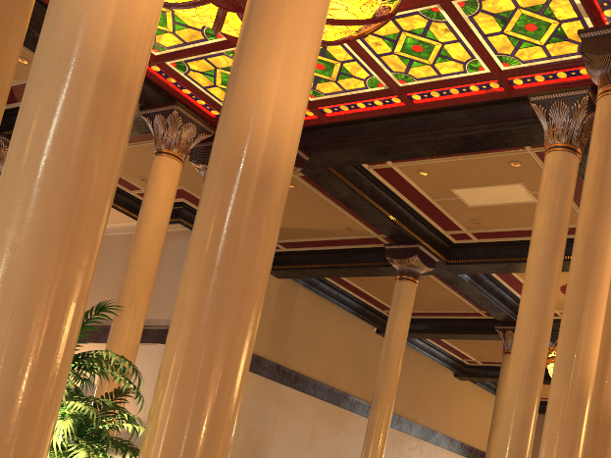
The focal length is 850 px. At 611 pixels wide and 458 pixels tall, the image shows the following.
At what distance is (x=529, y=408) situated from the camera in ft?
24.9

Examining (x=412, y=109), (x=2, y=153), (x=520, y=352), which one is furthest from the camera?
(x=2, y=153)

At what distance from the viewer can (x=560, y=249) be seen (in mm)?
8156

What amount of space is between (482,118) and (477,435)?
48.8 ft

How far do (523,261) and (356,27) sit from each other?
228 inches

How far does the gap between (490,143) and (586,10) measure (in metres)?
2.33

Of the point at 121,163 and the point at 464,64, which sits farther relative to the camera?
the point at 464,64

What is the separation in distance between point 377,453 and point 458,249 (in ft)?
11.8

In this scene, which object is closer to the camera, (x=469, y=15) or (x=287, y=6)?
(x=287, y=6)

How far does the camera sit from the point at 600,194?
7.07m

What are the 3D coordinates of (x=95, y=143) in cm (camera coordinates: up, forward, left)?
(26, 309, 68)

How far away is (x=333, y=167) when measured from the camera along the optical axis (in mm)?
11507

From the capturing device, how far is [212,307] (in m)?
3.52

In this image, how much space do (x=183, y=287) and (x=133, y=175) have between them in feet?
35.8

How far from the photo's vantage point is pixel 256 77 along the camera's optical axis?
386cm

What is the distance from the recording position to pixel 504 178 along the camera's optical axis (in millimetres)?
11322

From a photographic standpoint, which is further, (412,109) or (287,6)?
(412,109)

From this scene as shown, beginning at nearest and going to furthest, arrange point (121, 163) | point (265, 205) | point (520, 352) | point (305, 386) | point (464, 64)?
point (121, 163) → point (265, 205) → point (520, 352) → point (464, 64) → point (305, 386)

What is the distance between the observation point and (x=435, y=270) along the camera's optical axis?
1432cm

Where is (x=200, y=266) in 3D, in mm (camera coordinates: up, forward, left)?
(-157, 3599, 419)

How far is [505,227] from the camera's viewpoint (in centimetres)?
1279

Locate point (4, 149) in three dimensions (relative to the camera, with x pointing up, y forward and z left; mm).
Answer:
(995, 13113, 4120)

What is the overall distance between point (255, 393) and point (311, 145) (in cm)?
636
